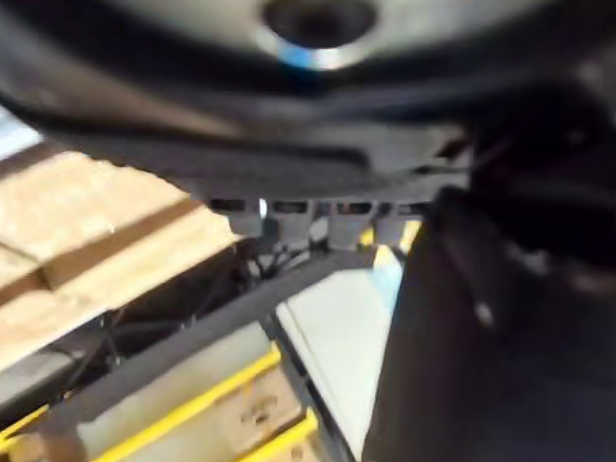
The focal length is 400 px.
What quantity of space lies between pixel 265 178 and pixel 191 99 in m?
0.025

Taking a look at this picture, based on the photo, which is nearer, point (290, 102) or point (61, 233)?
point (290, 102)

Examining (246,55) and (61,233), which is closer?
(246,55)

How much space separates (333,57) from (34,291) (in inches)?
21.80

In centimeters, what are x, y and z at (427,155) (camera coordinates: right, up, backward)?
(1.6, 1.0, -5.6)

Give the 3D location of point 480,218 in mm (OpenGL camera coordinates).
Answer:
(20, 1, -48)

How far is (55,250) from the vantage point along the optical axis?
45.2 centimetres

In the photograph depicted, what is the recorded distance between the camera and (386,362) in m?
0.060

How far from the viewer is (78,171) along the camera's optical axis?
374 mm

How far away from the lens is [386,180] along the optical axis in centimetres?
6.7

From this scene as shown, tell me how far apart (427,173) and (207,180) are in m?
0.038

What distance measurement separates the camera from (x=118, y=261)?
20.18 inches

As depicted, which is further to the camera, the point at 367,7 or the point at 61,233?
the point at 61,233

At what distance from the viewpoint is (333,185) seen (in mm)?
75

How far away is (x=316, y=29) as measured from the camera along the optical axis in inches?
1.82

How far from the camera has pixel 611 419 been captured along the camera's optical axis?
3.9cm

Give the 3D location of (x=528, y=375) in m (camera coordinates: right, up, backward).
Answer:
(0.023, -0.015, -0.041)

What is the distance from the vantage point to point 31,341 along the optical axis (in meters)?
0.595

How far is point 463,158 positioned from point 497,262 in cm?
1.8

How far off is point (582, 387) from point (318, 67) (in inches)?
1.75

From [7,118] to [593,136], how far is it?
37.0 centimetres
